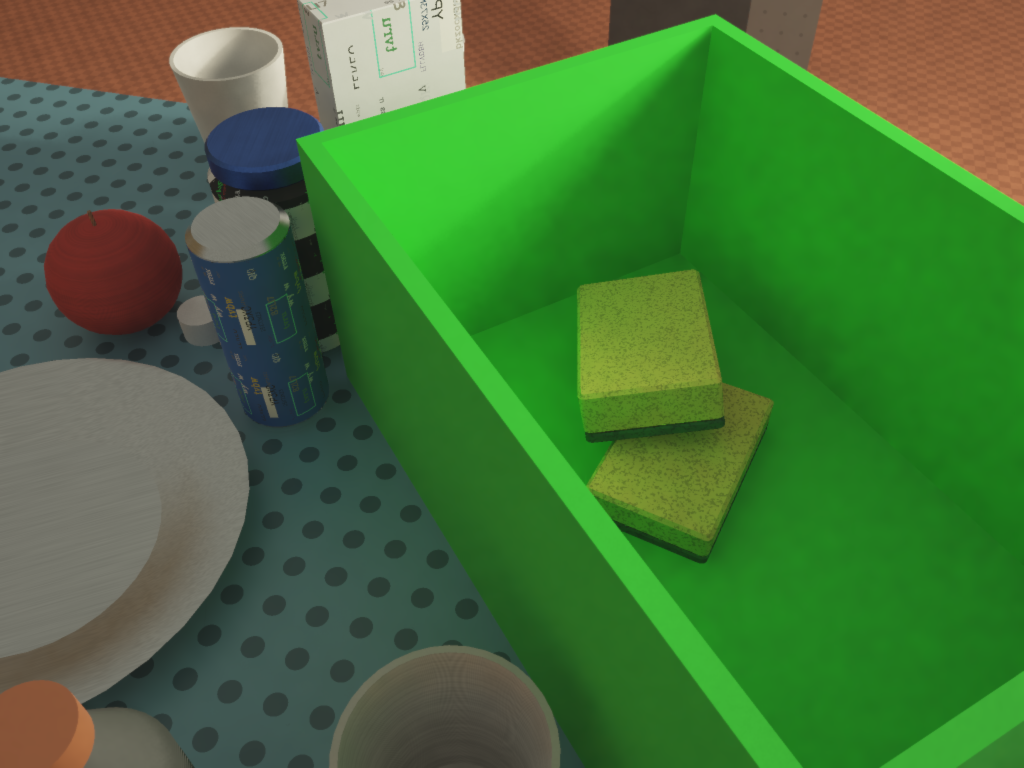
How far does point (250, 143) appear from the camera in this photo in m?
0.507

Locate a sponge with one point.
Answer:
[646,358]

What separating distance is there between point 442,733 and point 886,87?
244.5 cm

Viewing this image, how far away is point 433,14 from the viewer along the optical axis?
556mm

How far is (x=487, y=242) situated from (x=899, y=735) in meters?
0.338

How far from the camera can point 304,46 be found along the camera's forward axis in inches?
103.94

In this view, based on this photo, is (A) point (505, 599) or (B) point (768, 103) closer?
(A) point (505, 599)

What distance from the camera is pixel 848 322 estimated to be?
525mm

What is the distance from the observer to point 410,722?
38.2 centimetres

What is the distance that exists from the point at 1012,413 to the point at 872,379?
8.9 cm

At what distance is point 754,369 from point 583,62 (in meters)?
0.213

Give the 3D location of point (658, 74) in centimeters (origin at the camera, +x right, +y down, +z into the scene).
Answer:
(8.5, -18.0, 53.7)

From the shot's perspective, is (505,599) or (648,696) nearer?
(648,696)

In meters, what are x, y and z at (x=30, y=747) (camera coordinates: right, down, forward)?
(-0.132, 0.100, 0.254)

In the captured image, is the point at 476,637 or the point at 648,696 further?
the point at 476,637

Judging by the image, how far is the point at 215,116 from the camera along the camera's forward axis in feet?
2.149

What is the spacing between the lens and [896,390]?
0.511 meters

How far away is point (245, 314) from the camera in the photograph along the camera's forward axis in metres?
0.483
